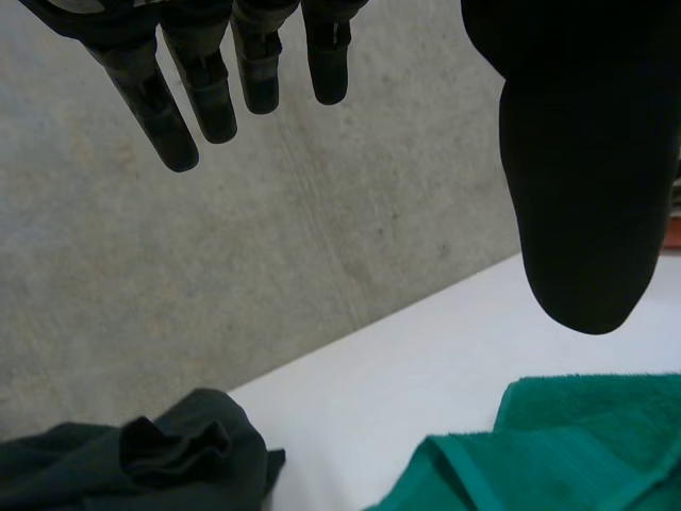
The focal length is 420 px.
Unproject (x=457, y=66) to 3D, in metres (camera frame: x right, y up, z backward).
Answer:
(0.217, 0.362, -0.781)

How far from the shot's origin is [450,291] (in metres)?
0.781

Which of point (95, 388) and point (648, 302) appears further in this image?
point (95, 388)

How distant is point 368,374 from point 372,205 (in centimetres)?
30.9

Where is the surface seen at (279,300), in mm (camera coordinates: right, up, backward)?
(-106, -71, -715)

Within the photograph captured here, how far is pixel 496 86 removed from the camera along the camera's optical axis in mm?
813

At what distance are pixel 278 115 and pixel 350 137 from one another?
130mm

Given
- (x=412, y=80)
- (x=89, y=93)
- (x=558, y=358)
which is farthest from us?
(x=412, y=80)

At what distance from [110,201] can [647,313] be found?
0.729 meters

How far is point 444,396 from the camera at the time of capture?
0.463m

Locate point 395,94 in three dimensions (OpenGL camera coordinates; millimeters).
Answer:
(97, 296, -747)

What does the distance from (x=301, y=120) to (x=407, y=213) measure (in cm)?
25.1

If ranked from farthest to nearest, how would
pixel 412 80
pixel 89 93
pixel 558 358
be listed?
pixel 412 80
pixel 89 93
pixel 558 358

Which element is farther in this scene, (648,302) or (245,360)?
(245,360)

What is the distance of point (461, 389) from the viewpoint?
464mm

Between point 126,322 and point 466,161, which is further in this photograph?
point 466,161

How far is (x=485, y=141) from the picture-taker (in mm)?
813

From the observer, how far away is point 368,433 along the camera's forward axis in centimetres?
44.7

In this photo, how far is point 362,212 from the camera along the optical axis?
29.43 inches

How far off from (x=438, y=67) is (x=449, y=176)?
0.200 m

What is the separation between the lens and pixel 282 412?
0.560 m

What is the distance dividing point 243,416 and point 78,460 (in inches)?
6.34

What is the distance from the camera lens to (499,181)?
0.831m
